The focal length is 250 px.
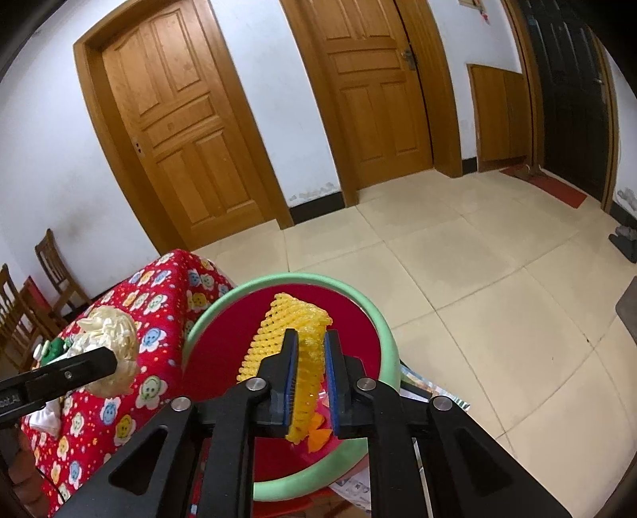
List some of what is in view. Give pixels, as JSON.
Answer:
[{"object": "orange scrap", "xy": [317, 434]}, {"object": "yellow foam fruit net", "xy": [310, 345]}]

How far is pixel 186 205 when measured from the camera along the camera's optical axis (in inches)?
61.37

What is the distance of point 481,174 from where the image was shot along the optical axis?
1470 millimetres

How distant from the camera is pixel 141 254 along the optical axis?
4.904 feet

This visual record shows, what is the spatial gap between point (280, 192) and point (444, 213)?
979 mm

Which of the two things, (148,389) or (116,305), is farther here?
(116,305)

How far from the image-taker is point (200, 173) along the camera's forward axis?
144.9 cm

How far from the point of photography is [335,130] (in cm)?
126.0

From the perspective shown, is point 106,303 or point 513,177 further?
point 513,177

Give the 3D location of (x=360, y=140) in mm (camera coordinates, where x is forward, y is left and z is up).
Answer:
(1515, -330, 914)

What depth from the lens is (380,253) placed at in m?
1.13

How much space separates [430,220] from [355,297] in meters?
1.19

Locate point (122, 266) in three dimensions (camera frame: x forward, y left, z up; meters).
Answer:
(1.504, 1.497, 0.050)

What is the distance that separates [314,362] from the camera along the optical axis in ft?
0.40

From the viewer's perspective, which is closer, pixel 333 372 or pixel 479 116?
pixel 333 372

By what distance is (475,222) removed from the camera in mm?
1088

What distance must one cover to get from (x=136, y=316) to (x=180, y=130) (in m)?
1.51

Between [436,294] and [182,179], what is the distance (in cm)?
165.5
